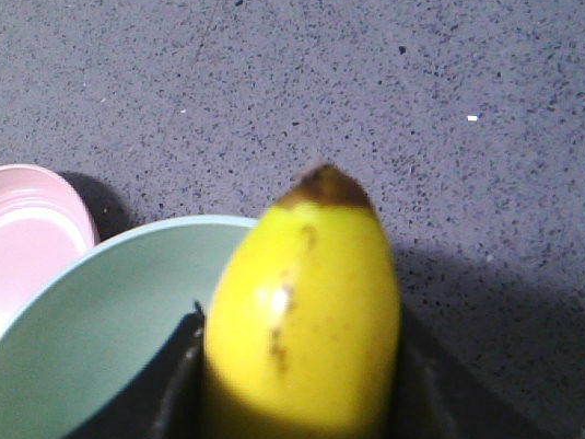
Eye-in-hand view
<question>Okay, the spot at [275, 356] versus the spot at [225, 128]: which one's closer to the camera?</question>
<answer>the spot at [275, 356]</answer>
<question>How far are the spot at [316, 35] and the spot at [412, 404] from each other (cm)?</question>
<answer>28.5cm</answer>
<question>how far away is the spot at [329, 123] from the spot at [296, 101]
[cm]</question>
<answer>2.8cm</answer>
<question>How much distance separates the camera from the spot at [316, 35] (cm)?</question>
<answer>32.8cm</answer>
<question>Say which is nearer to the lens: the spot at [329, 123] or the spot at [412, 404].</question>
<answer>the spot at [412, 404]</answer>
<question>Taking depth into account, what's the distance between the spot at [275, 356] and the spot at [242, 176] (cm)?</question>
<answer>23.4cm</answer>
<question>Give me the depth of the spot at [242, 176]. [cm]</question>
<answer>30.9cm</answer>
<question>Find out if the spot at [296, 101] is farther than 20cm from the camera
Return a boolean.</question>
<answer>true</answer>
